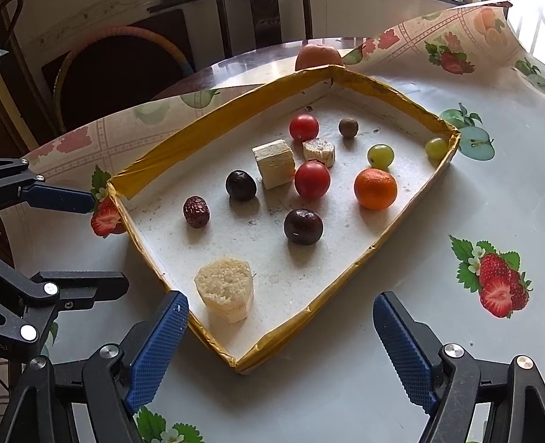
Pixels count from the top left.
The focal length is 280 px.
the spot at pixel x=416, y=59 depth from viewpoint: 35.2 cm
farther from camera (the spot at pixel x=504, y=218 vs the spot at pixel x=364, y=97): the spot at pixel x=364, y=97
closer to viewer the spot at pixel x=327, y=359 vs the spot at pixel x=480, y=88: the spot at pixel x=327, y=359
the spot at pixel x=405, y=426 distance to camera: 11.9 cm
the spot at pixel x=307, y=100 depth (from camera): 31.7 cm
